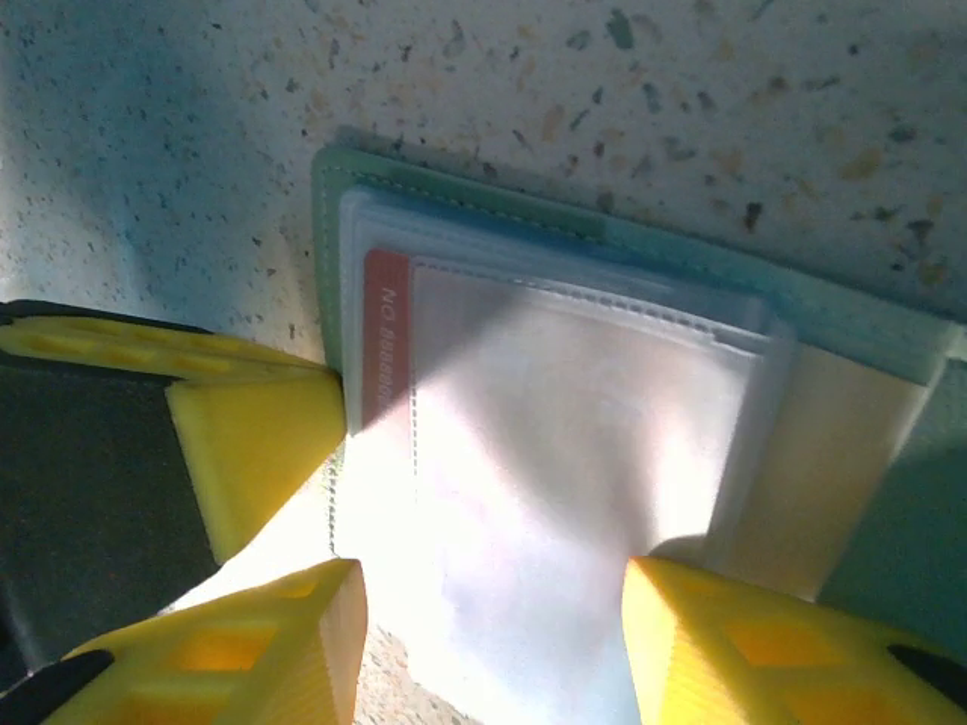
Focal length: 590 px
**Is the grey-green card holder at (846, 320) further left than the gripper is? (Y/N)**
N

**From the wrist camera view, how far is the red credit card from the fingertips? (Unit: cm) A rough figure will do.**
5 centimetres

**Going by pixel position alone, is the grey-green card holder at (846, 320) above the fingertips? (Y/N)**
Y

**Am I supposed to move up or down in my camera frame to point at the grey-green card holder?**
up

